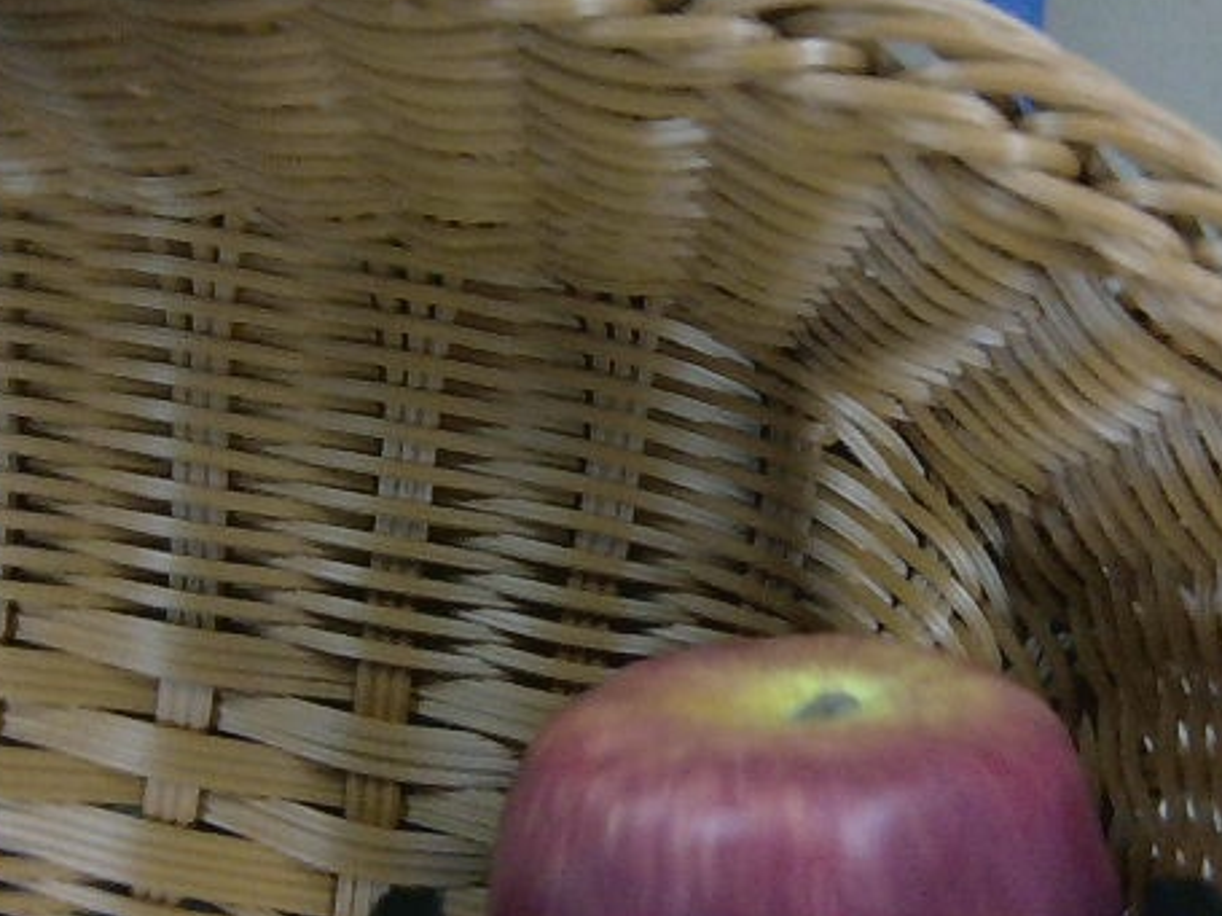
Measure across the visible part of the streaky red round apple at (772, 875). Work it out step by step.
True size ≈ 7.2 cm
Edge pixels: (492, 875), (1115, 875)
Size in pixels = 1115 - 492 = 623 px
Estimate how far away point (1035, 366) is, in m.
0.16
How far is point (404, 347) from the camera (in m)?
0.20
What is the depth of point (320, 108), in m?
0.16
